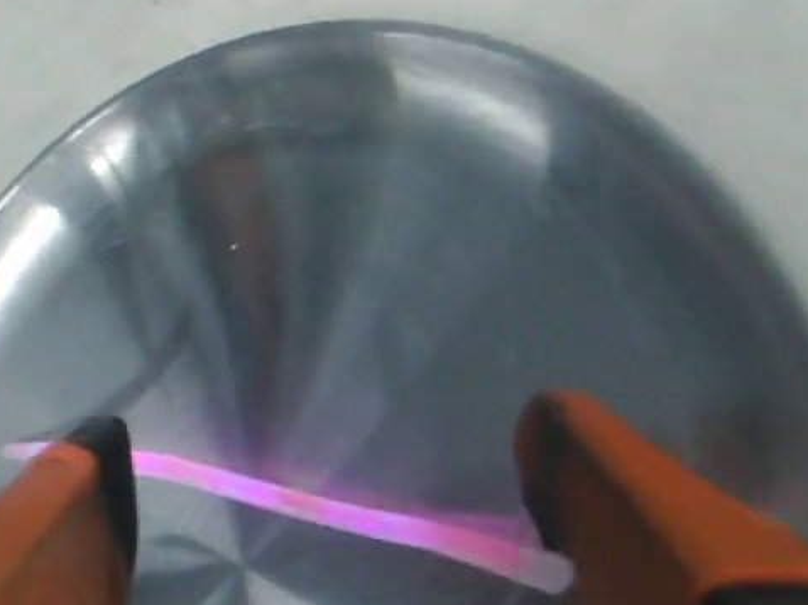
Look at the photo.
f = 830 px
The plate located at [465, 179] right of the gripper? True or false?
true
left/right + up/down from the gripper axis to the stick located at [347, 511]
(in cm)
right by 0.3 cm / down by 3.6 cm
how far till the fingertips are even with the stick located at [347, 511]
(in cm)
3.8 cm
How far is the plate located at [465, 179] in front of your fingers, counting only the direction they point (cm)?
6.7 cm
